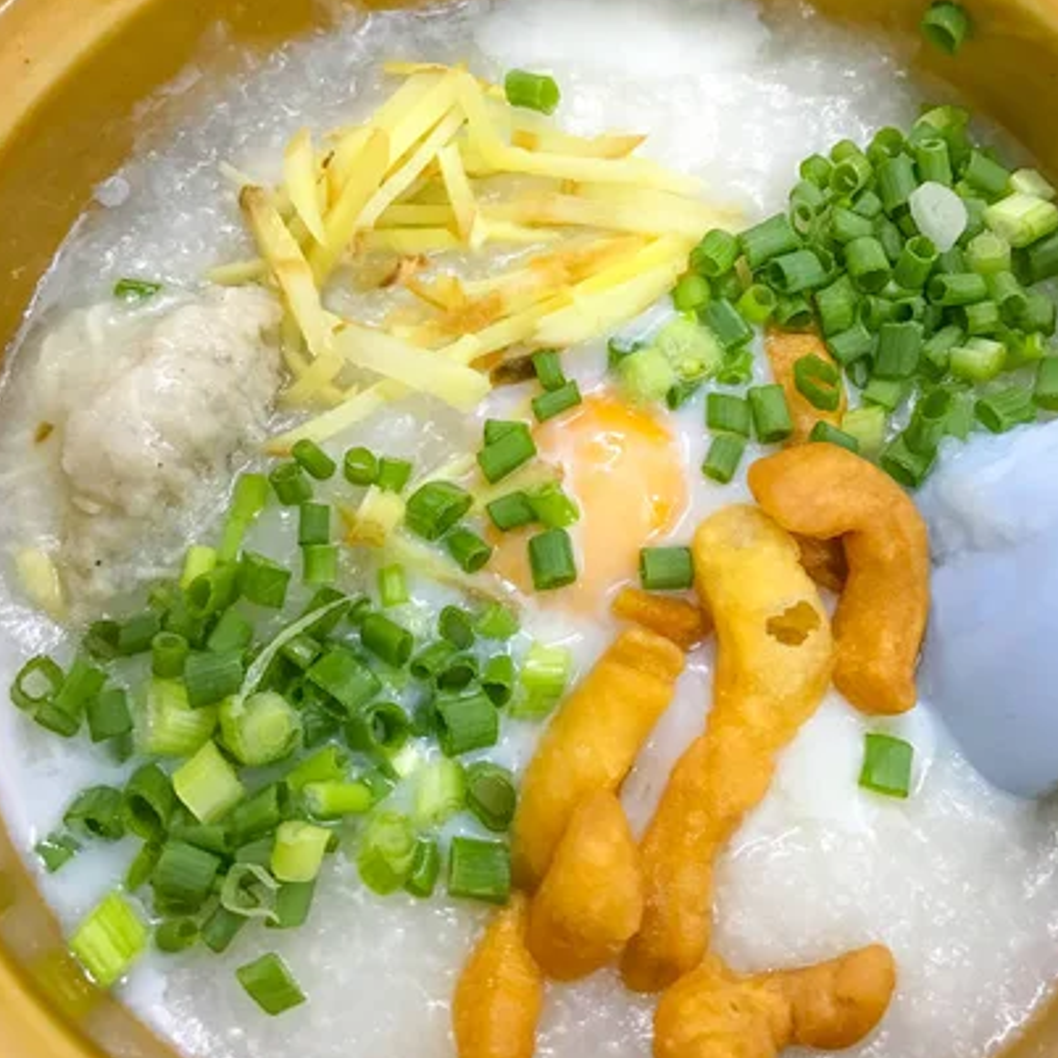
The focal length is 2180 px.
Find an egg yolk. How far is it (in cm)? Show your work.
Pixel: (606, 496)
Edge pixels: (564, 604), (638, 409)
Apparent size = √((638 − 564)² + (604 − 409)²) = 209 px
Real size ≈ 2.9 cm
Depth = focal length × real size ÷ apparent size = 2180 × 2.9 ÷ 209 = 30.2 cm
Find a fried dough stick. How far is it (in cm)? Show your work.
Pixel: (732, 732)
Edge pixels: (659, 985), (780, 527)
Apparent size = √((780 − 659)² + (985 − 527)²) = 474 px
Real size ≈ 6.0 cm
Depth = focal length × real size ÷ apparent size = 2180 × 6.0 ÷ 474 = 27.6 cm
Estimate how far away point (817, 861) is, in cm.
28.1
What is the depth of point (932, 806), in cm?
28.6
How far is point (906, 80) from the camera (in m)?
0.335
